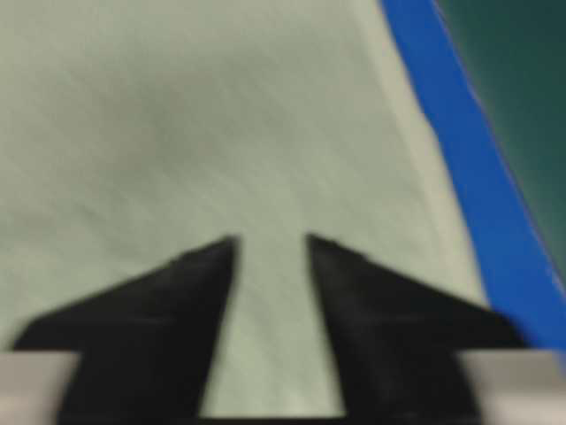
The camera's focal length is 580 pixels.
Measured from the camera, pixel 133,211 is 35.8 centimeters away.
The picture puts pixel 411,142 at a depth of 39.2 centimeters.
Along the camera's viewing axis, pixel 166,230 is 35.8 centimeters out.
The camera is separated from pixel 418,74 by 40.3 centimeters.
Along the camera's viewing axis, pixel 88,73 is 37.1 centimeters out.
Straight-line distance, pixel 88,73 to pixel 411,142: 21.8 centimeters.
